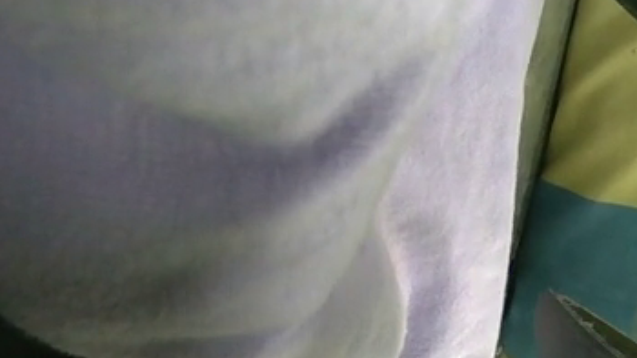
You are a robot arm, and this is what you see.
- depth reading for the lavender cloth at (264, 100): 4 in
